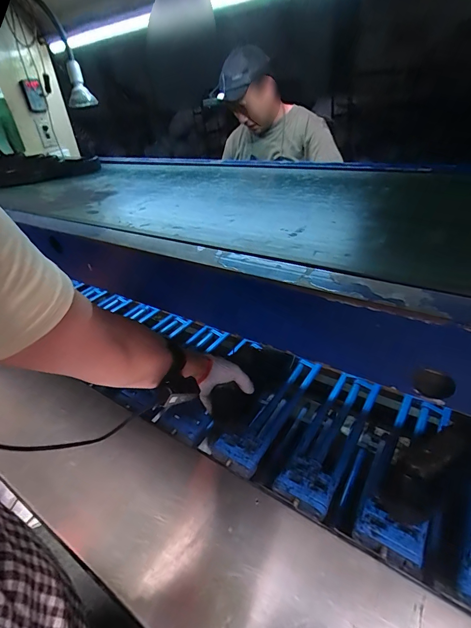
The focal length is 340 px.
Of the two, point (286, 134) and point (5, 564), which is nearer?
point (5, 564)

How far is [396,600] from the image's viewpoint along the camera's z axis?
427mm

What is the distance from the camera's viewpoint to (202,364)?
0.596 meters

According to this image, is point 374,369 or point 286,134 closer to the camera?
point 374,369

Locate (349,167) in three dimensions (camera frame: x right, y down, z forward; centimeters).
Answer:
(21.0, -27.0, 62.5)

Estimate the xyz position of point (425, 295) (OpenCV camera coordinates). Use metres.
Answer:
(0.143, -0.014, 0.256)

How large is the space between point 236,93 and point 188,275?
3.372ft

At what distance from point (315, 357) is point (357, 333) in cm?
5.0

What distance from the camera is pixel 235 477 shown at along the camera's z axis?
57.7cm

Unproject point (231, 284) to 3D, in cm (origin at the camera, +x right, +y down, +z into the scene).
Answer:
(-0.3, -2.8, 32.7)

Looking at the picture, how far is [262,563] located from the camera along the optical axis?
0.471 metres

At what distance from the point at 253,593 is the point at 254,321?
0.379 metres

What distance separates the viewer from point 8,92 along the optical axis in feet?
4.055

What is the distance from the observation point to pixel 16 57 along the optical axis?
1186 mm

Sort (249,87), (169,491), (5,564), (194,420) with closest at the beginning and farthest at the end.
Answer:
1. (5,564)
2. (169,491)
3. (194,420)
4. (249,87)

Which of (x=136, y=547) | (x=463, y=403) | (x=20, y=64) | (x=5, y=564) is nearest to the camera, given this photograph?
(x=463, y=403)

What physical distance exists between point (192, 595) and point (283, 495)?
19.7 centimetres

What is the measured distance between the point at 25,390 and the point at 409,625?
76.0cm

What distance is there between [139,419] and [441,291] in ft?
1.995

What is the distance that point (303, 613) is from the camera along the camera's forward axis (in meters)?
0.425

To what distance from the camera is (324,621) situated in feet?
1.367

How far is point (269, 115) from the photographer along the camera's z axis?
109.2 cm

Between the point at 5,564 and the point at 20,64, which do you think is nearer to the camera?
the point at 5,564
